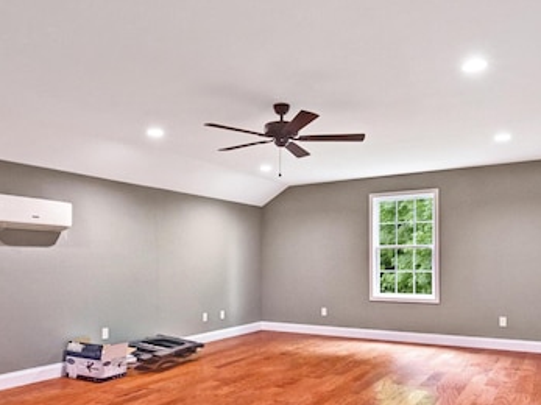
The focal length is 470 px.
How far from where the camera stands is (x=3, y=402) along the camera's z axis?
152 inches

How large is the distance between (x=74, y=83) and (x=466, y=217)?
524cm

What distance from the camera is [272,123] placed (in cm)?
394

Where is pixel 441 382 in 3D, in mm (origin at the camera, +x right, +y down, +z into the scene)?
(1689, 1777, 4418)

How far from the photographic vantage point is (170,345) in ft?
18.0

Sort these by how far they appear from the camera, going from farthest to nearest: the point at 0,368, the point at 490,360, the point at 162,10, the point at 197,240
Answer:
the point at 197,240, the point at 490,360, the point at 0,368, the point at 162,10

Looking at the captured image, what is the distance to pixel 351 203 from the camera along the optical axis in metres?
7.45

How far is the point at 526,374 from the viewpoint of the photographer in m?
4.67

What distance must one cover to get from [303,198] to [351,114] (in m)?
3.80

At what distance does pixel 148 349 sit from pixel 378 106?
3.64m

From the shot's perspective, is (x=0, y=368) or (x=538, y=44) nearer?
(x=538, y=44)

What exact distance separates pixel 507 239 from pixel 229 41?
4.97 m

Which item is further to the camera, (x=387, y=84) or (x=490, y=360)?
(x=490, y=360)

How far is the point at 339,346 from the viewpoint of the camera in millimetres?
6354

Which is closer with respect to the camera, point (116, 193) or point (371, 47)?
point (371, 47)

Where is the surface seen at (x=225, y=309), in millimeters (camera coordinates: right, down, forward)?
(-716, 1706, 7250)

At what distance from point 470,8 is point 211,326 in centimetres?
566

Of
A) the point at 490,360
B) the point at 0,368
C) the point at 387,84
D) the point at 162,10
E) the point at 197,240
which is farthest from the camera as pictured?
the point at 197,240

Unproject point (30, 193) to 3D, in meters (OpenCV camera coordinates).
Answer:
(-2.46, -0.07, 4.82)

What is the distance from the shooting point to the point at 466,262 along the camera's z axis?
6409 mm

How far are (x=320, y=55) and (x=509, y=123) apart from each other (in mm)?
2439

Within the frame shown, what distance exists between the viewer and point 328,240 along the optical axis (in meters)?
7.58

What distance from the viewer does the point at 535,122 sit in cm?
442
